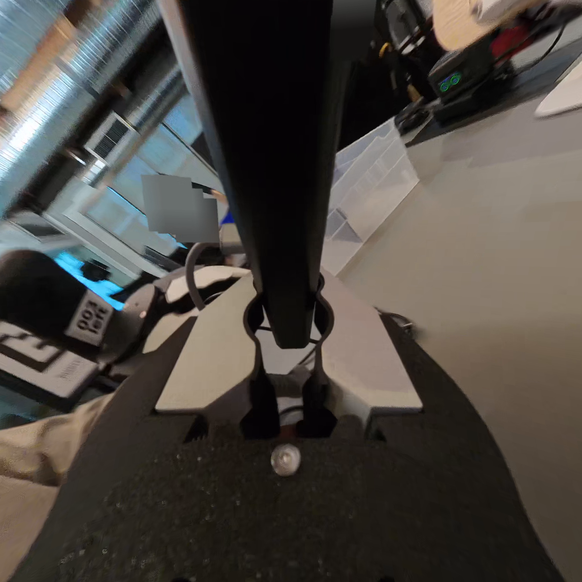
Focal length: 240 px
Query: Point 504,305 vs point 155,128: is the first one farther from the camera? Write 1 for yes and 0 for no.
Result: 0
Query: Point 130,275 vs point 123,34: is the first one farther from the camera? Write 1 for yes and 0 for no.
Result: 1
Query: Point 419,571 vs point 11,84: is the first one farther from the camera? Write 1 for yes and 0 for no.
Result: 0
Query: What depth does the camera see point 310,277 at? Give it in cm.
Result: It's roughly 9 cm from the lens.
